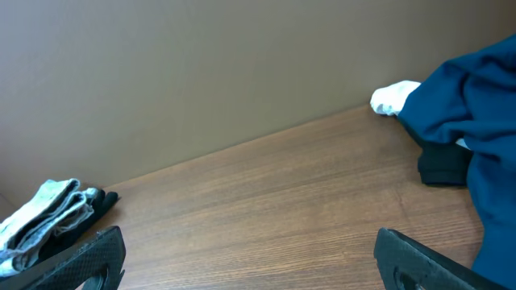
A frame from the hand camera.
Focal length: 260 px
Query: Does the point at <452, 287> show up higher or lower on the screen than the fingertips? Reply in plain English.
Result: The point at <452, 287> is lower in the shot.
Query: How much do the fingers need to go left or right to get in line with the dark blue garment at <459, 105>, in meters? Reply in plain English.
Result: Laterally, the dark blue garment at <459, 105> lies away from the gripper tips by 0.251 m to the right.
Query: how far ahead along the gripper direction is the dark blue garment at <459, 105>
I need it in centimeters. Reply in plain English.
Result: In the pointing direction, the distance still to close between the jaws and the dark blue garment at <459, 105> is 24.1 cm.
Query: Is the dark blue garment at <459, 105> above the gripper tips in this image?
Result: Yes.
